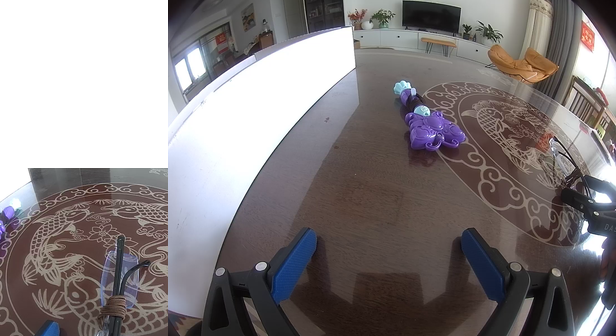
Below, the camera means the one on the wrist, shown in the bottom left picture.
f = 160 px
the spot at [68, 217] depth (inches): 10.9
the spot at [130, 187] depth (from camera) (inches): 13.0
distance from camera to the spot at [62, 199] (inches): 13.3
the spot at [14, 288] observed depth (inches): 7.6
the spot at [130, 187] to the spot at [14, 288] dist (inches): 11.8
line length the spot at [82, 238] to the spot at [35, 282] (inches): 3.4
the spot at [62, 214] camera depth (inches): 11.4
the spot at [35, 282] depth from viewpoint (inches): 7.5
